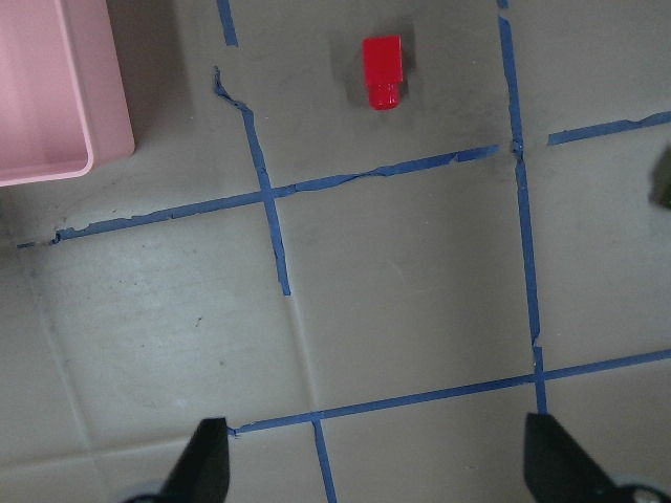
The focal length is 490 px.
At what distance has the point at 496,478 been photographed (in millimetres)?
538

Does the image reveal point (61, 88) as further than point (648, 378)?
No

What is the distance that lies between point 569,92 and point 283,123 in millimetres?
261

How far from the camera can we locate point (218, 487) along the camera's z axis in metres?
0.134

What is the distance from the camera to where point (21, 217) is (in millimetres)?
467

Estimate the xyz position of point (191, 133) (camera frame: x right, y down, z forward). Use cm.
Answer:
(-13.5, -10.8, 44.8)

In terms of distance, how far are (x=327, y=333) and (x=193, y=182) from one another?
0.198 m

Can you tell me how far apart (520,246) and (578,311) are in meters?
0.093

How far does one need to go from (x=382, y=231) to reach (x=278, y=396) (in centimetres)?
20.6

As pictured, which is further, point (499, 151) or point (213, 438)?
point (499, 151)

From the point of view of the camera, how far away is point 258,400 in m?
0.514

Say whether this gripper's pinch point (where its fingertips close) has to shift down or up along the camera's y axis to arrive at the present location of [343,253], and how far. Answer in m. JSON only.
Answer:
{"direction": "up", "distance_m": 0.056}

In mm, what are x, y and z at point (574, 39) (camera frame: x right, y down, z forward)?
(209, -188, 429)

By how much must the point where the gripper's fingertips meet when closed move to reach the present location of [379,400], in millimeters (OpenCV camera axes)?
(32, 100, 355)

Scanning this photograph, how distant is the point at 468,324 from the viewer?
19.45 inches

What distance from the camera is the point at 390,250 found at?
0.475 metres

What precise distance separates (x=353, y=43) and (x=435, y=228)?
185 millimetres

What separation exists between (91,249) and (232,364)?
0.179m

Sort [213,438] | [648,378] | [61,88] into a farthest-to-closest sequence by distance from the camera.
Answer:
1. [648,378]
2. [61,88]
3. [213,438]

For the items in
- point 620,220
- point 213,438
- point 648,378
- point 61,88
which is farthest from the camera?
point 648,378

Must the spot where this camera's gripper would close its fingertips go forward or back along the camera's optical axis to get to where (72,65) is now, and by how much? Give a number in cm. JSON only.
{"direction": "forward", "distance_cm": 17.9}

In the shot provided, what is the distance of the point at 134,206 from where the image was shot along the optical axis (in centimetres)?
46.5

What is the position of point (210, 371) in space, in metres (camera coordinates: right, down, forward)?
(-0.132, 0.125, 0.506)

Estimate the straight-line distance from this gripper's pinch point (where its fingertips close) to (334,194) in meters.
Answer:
0.322

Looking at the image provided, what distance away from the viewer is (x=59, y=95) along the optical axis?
1.436 feet

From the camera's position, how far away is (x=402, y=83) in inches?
17.24

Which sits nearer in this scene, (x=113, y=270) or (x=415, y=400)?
(x=113, y=270)
